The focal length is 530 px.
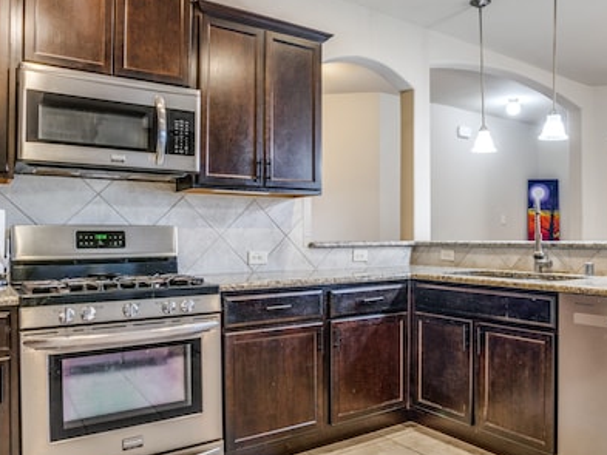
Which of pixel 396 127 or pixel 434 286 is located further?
pixel 396 127

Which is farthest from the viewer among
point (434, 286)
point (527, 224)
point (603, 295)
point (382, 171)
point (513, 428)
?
point (527, 224)

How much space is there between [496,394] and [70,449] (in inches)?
76.6

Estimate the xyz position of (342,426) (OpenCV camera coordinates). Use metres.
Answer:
(0.22, 1.09, 2.86)

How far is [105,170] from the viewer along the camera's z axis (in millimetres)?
2572

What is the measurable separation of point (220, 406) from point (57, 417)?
67 cm

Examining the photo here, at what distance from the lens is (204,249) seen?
3.07 metres

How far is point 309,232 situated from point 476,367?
1348 mm

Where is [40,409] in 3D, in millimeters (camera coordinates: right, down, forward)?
(-990, 694, 2071)

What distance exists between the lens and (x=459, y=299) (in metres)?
2.80

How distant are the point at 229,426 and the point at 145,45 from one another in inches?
73.1

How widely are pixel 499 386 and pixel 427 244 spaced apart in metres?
1.44

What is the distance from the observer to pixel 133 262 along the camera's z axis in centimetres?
281

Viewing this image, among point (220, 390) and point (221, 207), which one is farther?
point (221, 207)

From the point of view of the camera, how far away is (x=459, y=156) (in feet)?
21.5

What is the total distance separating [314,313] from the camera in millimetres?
2765

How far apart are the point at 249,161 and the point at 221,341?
0.99 metres

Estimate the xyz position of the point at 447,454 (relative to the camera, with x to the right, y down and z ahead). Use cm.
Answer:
(76, 119, 270)

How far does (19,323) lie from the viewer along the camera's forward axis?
6.77ft

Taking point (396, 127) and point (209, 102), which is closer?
point (209, 102)

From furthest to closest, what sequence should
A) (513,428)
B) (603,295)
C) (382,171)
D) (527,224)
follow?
(527,224)
(382,171)
(513,428)
(603,295)

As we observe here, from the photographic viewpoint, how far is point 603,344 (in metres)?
2.13

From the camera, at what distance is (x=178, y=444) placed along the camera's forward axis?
7.64 ft
